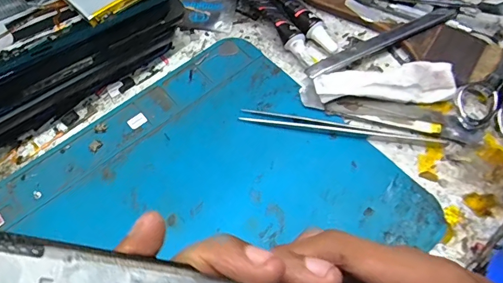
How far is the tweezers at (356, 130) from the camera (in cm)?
27.9
